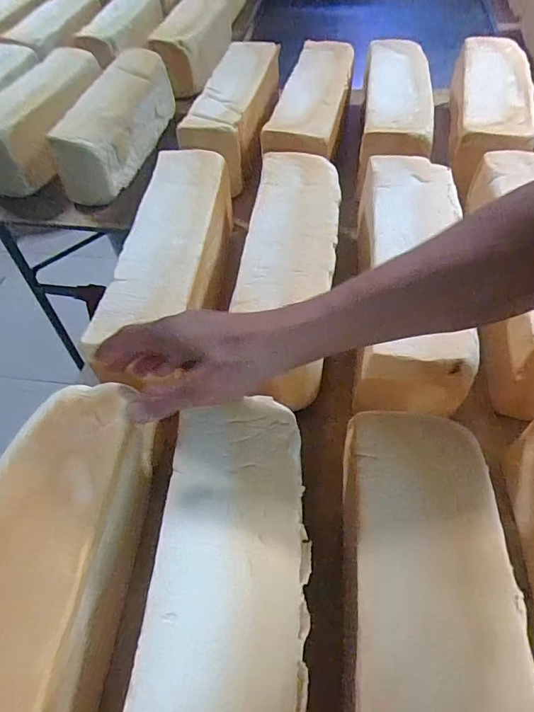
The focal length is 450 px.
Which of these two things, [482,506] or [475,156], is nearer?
[482,506]

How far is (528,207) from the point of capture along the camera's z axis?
0.922 feet

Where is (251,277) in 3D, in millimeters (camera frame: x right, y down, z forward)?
(-15, -80, 456)

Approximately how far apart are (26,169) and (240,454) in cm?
67.1

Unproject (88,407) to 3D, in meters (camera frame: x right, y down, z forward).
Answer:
(-0.152, 0.044, 0.380)

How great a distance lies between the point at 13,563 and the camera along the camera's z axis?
0.990 ft

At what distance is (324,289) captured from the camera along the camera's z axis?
1.475 ft

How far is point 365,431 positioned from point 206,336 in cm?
14.3

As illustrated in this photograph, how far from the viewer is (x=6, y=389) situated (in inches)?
57.51

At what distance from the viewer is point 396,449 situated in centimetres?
33.8

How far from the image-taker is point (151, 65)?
2.729 feet

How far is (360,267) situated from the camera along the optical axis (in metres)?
0.660

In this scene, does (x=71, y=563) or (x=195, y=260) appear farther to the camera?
(x=195, y=260)

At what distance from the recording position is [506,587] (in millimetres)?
278

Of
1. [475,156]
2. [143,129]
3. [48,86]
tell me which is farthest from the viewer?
[48,86]

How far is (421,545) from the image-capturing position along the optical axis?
0.296 metres

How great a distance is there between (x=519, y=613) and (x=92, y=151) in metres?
0.743

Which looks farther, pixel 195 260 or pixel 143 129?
pixel 143 129

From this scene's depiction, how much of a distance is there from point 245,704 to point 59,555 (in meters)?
0.151

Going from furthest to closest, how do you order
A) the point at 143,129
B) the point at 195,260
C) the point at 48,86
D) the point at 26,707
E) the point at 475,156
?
the point at 48,86, the point at 143,129, the point at 475,156, the point at 195,260, the point at 26,707

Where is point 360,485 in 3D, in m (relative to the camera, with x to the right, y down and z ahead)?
(0.068, 0.095, 0.327)

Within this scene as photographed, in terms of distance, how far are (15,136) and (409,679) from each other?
2.834ft

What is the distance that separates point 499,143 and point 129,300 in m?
0.526
